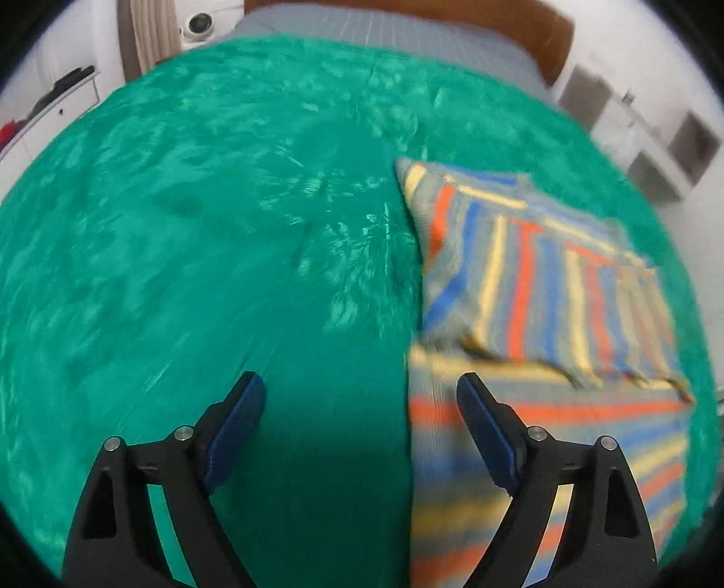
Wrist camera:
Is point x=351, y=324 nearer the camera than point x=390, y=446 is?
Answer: no
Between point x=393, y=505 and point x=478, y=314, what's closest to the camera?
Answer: point x=393, y=505
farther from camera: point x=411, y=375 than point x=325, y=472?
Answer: yes
